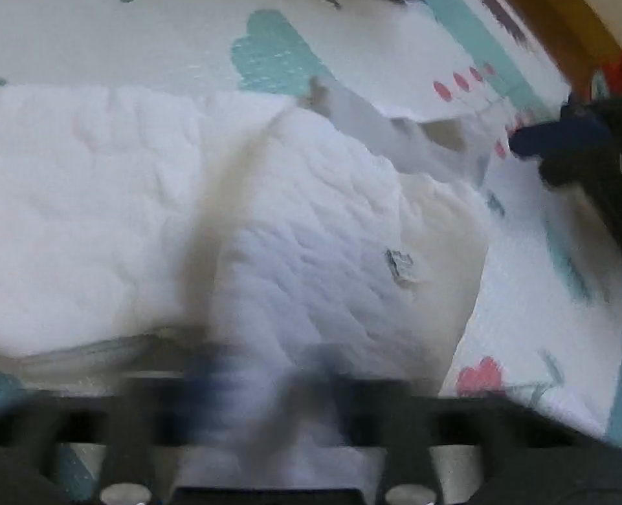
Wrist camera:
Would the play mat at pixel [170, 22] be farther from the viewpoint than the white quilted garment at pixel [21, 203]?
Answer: yes
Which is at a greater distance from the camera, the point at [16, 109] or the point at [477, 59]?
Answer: the point at [477, 59]
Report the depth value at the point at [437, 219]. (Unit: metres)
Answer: roughly 0.245 meters
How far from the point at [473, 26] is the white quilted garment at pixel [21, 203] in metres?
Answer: roughly 0.589 meters
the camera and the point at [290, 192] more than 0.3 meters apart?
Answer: no
